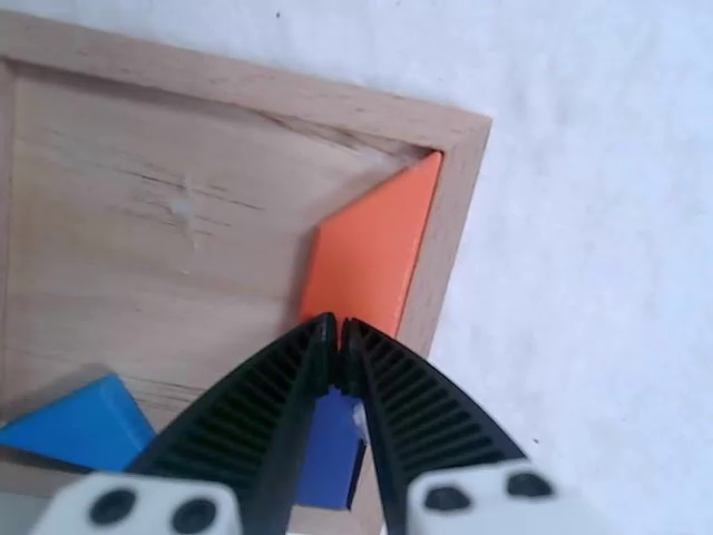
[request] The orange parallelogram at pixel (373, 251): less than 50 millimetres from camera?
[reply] No.
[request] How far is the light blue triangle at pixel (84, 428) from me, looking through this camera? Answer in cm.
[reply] 12.3 centimetres.
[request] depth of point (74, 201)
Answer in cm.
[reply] 11.6 centimetres.
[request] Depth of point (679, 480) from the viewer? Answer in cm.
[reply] 14.6 centimetres.
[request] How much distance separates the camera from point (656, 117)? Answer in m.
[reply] 0.119 metres.
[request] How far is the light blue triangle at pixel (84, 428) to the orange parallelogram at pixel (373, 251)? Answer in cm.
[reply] 8.3 centimetres.
